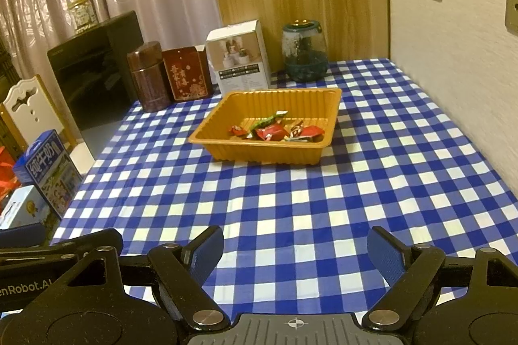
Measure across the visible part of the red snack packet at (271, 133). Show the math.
Physical size ≈ 5.4 cm
Endpoints: (260, 137), (285, 129)
Size in the image = √((285 - 260)² + (137 - 129)²) = 26 px
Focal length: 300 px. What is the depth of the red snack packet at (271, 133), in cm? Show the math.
Depth = focal length × physical size / size in the image = 300 × 5.4 / 26 = 62.3 cm
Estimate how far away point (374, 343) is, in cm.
4.9
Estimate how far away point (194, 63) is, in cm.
77.1
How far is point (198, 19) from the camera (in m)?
1.556
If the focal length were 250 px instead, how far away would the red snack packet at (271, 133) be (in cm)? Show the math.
Depth = focal length × physical size / size in the image = 250 × 5.4 / 26 = 51.9 cm
